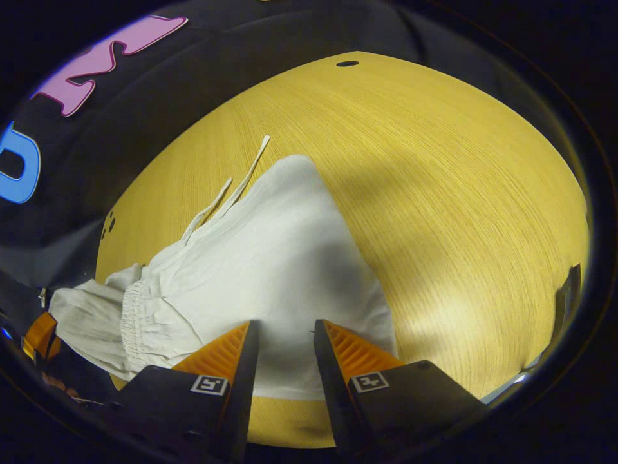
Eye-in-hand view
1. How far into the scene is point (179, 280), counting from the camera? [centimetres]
20.3
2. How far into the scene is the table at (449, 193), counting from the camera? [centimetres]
14.5
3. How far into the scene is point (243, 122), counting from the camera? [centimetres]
30.8
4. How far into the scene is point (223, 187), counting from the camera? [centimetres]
24.3
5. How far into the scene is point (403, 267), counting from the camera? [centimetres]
13.9
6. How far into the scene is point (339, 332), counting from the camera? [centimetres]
12.0
